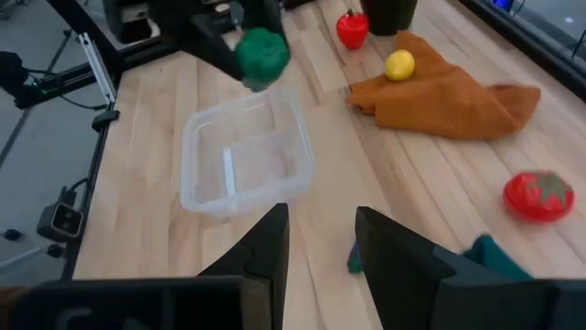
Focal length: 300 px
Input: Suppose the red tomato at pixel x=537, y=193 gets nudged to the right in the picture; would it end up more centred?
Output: no
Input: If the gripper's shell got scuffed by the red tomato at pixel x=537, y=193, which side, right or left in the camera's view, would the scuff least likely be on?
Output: left
